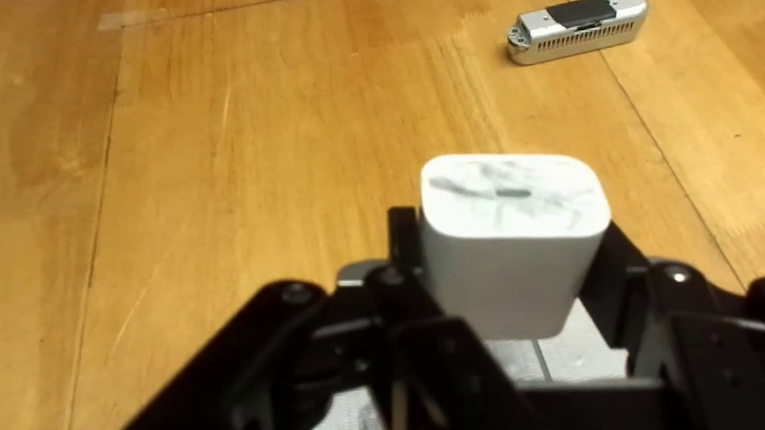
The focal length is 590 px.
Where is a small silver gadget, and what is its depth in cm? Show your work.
Location: (591, 23)
Endpoints: (508, 42), (647, 11)
Size in the image = √((647 - 508)² + (42 - 11)²) = 142 px
Physical size ≈ 8.8 cm
Depth = focal length · physical size / size in the image = 590 · 8.8 / 142 = 36.6 cm
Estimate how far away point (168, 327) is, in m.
0.281
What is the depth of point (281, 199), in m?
0.323
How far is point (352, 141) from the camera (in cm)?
34.5
